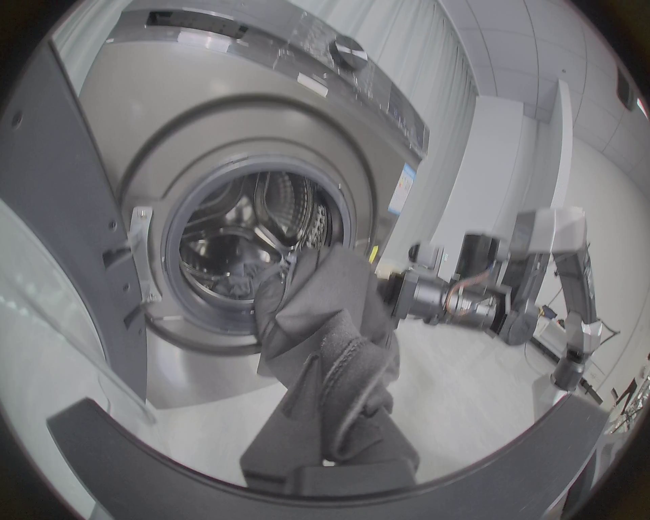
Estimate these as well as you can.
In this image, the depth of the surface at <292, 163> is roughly 21 centimeters.
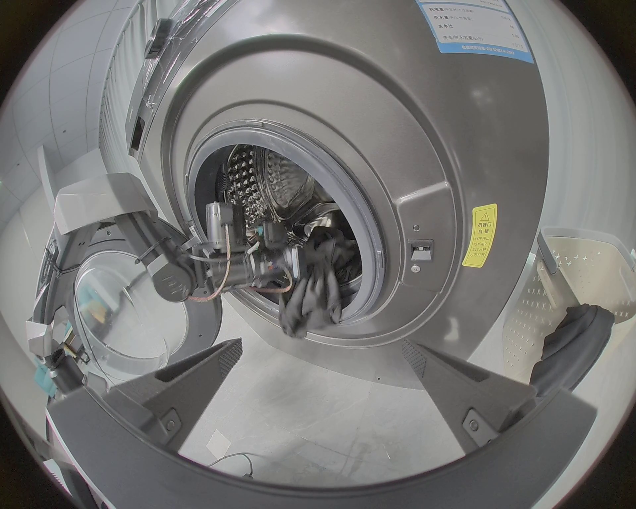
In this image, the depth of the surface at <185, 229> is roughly 31 centimeters.
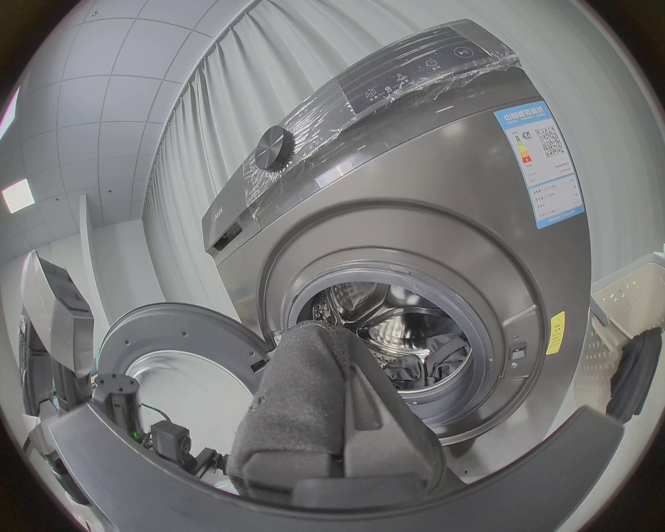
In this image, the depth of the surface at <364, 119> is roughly 14 centimeters.
